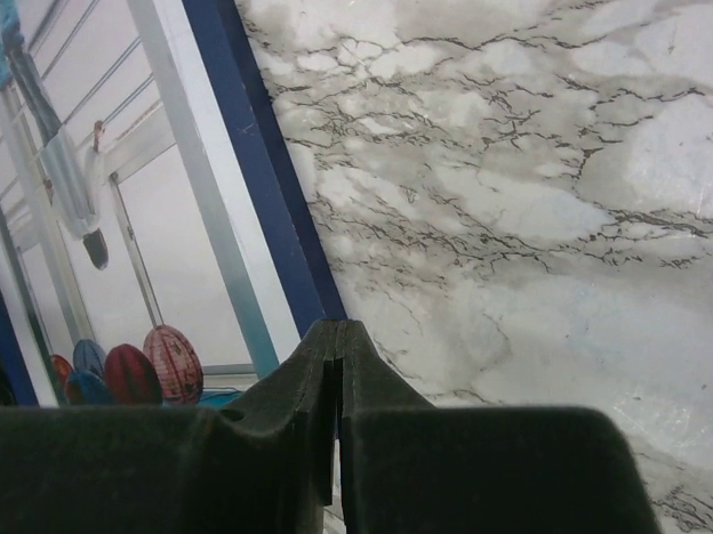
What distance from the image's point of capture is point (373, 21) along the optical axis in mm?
217

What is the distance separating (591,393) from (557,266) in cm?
5.8

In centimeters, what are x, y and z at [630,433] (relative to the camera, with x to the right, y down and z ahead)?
(11.8, 7.2, 19.0)

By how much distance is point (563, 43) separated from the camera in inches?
7.17

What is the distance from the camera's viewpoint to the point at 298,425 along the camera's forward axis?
67 mm

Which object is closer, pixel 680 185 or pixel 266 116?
pixel 680 185

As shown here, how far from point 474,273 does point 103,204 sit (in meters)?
0.27

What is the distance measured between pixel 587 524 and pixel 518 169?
18.7cm

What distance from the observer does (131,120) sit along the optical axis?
0.986 ft

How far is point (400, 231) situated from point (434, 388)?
0.08m

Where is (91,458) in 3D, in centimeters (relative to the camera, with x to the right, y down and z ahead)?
(-1.9, 1.4, 3.2)

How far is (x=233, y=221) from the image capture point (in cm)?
27.2

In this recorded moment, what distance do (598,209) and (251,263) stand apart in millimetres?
185

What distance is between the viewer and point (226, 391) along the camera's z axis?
28.3 cm

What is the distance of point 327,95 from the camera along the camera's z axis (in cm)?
23.3

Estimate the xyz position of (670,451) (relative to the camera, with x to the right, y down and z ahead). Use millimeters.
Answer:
(131, 77, 184)

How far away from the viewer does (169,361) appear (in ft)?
1.00

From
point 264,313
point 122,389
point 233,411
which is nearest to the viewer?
point 233,411

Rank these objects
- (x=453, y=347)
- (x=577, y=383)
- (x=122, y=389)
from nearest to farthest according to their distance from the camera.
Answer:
(x=577, y=383) → (x=453, y=347) → (x=122, y=389)

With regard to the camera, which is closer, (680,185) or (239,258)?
(680,185)

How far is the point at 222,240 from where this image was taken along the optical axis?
0.28m

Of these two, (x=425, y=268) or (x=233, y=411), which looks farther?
(x=425, y=268)

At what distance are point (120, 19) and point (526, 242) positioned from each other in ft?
0.95
